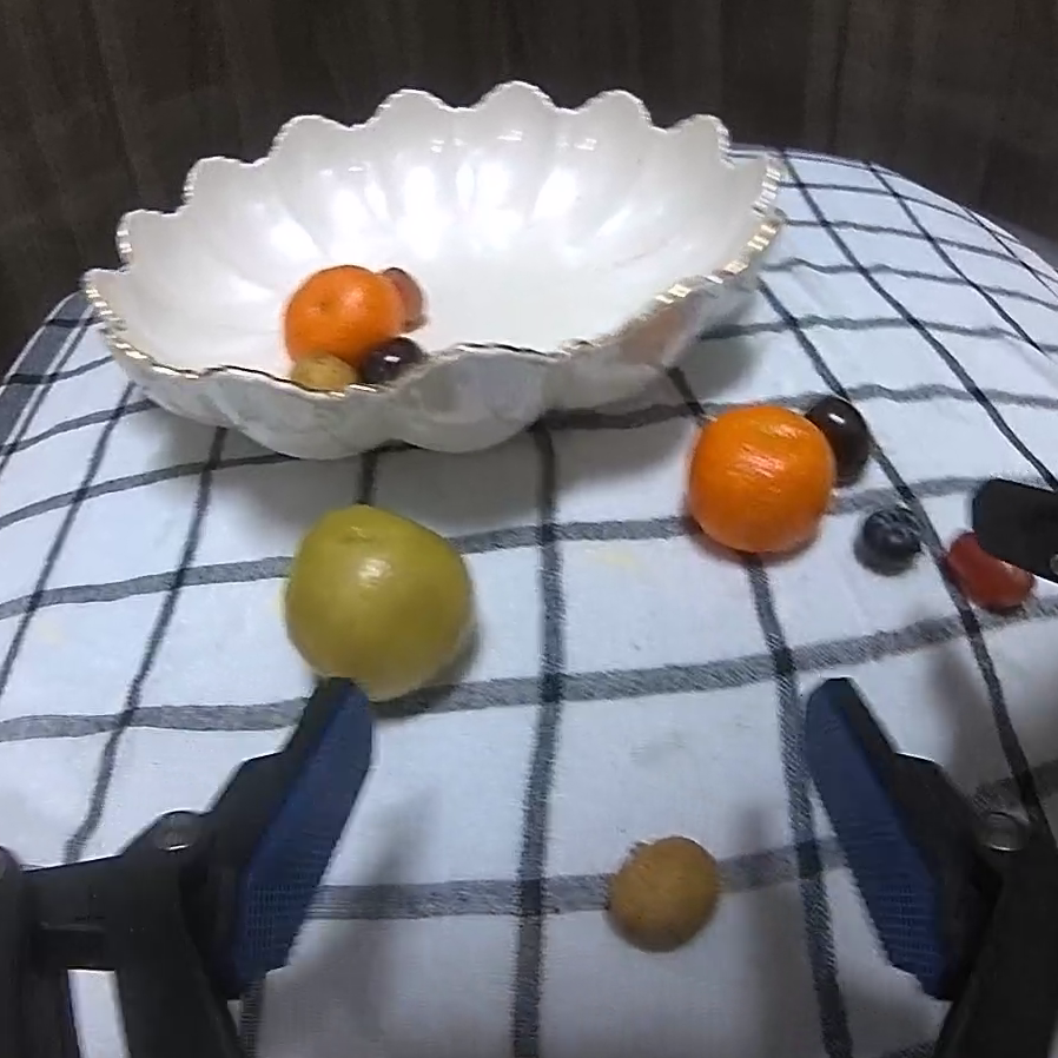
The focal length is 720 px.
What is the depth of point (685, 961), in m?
0.128
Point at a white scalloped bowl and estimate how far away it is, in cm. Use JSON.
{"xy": [572, 248], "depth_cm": 34.3}
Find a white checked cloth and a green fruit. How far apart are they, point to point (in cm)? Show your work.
White checked cloth: at (467, 1056), depth ≈ 11.3 cm
Green fruit: at (375, 599), depth ≈ 15.5 cm
Offset in the image plane ≈ 9.3 cm
Depth offset = 15.5 − 11.3 = 4.2 cm
Straight-line distance = √(offset in the image plane² + depth offset²) = √(9.3² + 4.2²) = 10.2 cm
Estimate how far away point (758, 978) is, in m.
0.124
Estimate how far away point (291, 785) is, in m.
0.083
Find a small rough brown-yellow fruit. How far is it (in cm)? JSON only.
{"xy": [663, 896], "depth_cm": 12.5}
